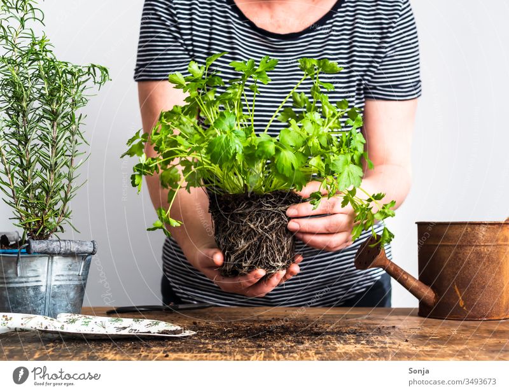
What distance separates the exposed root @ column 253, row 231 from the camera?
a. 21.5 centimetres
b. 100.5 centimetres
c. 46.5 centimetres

b

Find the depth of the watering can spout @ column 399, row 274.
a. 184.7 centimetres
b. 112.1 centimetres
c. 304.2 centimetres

b

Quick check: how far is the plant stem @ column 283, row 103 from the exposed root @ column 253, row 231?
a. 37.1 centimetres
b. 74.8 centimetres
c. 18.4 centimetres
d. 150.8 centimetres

c

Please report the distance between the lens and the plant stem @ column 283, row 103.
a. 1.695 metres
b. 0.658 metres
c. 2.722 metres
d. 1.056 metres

d

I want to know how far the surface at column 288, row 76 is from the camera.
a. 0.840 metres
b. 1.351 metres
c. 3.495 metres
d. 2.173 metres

b

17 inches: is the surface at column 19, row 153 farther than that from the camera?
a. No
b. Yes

b

